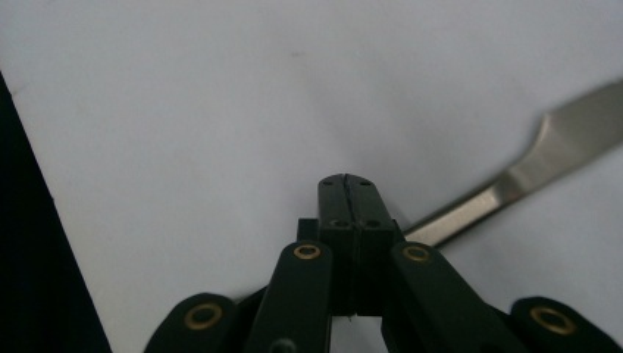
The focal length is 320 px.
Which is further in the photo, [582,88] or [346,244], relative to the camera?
[582,88]

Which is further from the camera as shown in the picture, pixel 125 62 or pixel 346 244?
pixel 125 62

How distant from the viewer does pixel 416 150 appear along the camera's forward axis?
0.377 ft

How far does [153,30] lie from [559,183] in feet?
0.553

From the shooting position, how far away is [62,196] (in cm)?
12.1

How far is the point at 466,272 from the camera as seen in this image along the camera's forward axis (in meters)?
0.104

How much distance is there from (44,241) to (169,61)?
84 mm

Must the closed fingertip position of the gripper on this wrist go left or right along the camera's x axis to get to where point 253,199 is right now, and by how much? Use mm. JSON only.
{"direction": "left", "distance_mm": 30}

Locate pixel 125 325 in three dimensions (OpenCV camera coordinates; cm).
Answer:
(-6.3, 5.0, 10.7)

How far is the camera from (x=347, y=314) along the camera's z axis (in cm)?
7.6

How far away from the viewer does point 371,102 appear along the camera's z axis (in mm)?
121

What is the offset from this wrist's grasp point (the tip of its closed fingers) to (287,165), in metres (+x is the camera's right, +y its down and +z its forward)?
(-0.018, -0.011, 0.005)

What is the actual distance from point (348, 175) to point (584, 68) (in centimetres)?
9.8

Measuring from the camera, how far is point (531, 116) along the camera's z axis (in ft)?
0.378

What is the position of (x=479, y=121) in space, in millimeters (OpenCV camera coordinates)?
(62, -20, 116)

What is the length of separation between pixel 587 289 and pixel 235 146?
0.413ft

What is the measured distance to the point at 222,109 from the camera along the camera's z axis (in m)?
0.125

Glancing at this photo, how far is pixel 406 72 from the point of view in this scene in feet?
0.405

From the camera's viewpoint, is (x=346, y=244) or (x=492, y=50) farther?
(x=492, y=50)

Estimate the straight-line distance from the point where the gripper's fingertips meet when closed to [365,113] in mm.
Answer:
33

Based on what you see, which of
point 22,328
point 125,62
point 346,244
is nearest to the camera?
point 346,244

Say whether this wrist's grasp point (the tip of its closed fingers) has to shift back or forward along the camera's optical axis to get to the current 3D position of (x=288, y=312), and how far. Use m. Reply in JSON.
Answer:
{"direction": "back", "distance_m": 0.061}

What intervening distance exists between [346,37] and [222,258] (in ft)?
0.320

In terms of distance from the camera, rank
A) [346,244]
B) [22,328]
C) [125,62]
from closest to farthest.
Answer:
[346,244]
[22,328]
[125,62]

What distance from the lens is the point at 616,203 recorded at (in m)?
0.105

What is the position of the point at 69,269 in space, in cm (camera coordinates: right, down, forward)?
(-8.8, 3.4, 11.5)

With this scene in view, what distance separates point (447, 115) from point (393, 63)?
1.14 inches
